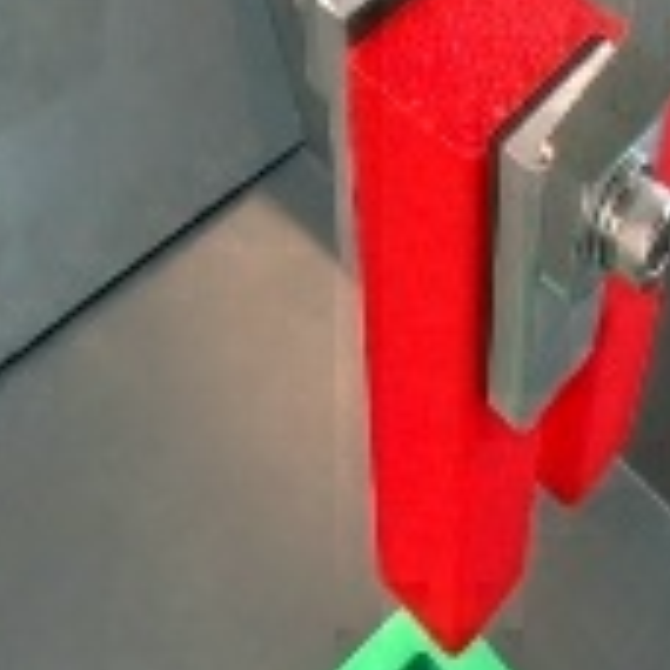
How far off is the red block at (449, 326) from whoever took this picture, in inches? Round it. 5
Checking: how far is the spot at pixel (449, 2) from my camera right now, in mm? 132
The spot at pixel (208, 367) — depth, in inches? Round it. 20
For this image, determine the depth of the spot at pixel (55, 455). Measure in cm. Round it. 49
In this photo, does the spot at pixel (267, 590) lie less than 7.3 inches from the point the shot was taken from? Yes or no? no
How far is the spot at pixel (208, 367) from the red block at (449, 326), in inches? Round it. 15
